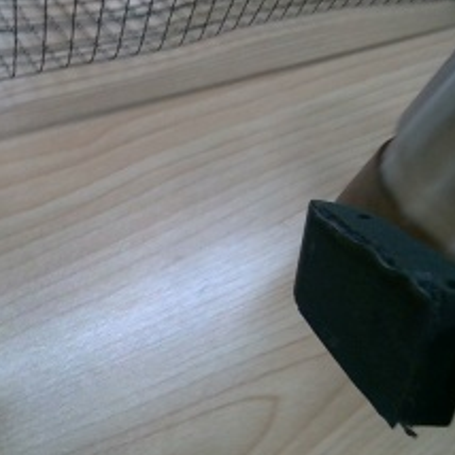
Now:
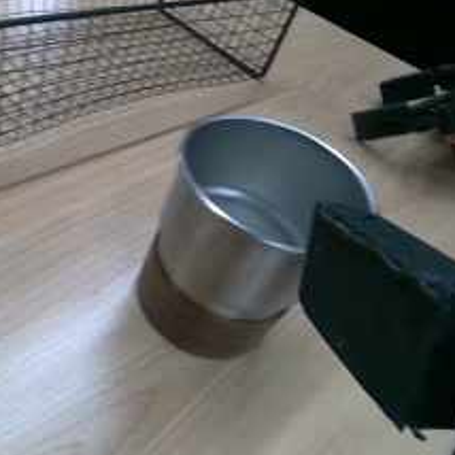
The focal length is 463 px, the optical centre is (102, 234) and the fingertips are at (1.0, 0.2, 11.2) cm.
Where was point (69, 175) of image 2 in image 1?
[238, 90]
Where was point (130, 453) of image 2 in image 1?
[339, 418]
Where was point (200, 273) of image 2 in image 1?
out of view
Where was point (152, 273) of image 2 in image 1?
[368, 200]
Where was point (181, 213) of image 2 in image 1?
out of view
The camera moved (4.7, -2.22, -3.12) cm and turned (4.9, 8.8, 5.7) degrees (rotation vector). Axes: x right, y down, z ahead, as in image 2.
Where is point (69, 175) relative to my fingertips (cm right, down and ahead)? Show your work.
In image 1: (238, 90)
Lens distortion: small
With the camera's turn undone = (238, 90) rotated by (-4.9, -8.8, -5.7) degrees = (149, 127)
Parallax in x = 149 - 69 = 80 px
Pixels from centre = 149 - 102 = 47 px
Depth = (focal length × move right - pixels from centre × move ahead) / parallax = (463 × 4.7 - 47 × (-3.12)) / 80 = (2176.1 - (-146.64)) / 80 = 2322.74 / 80 = 29.0 cm
Right of the camera = (x - centre x) × depth / focal length = (69 - 102) × 29.0 / 463 = -2.1 cm
Down from the camera = (y - centre y) × depth / focal length = (175 - 234) × 29.0 / 463 = -3.7 cm
From the fingertips = (right, down, depth) - fingertips = (-2.1, -3.7, 29.0) - (1.0, 0.2, 11.2) = (-3.1, -3.9, 17.8) cm
Would the fingertips close on that exact spot? no
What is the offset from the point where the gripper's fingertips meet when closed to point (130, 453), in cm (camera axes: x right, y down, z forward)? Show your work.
In image 1: (339, 418)
Lens distortion: small
With the camera's turn undone = (339, 418) rotated by (-4.9, -8.8, -5.7) degrees = (280, 431)
Parallax in x = 280 - 130 = 150 px
Pixels from centre = 280 - 102 = 178 px
Depth = (focal length × move right - pixels from centre × move ahead) / parallax = (463 × 4.7 - 178 × (-3.12)) / 150 = (2176.1 - (-555.36)) / 150 = 2731.46 / 150 = 18.2 cm
Right of the camera = (x - centre x) × depth / focal length = (130 - 102) × 18.2 / 463 = 1.1 cm
Down from the camera = (y - centre y) × depth / focal length = (453 - 234) × 18.2 / 463 = 8.6 cm
From the fingertips = (right, down, depth) - fingertips = (1.1, 8.6, 18.2) - (1.0, 0.2, 11.2) = (0.1, 8.4, 7.0) cm
Would the fingertips close on that exact spot? no
